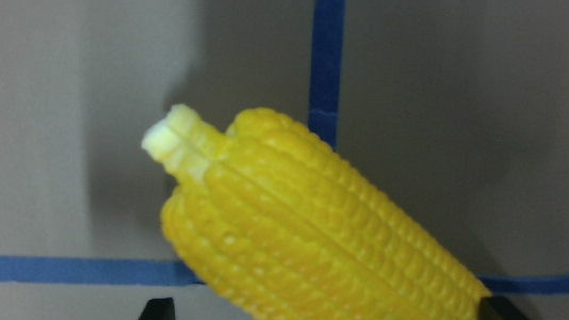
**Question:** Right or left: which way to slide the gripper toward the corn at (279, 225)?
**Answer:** Left

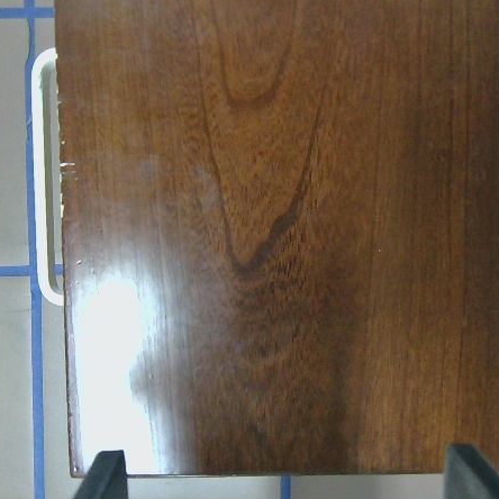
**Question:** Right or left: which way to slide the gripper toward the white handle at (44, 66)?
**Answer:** Left

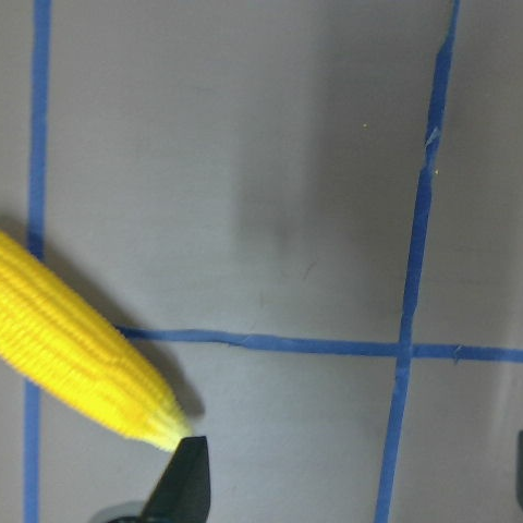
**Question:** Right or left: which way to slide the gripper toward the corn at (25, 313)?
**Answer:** Left

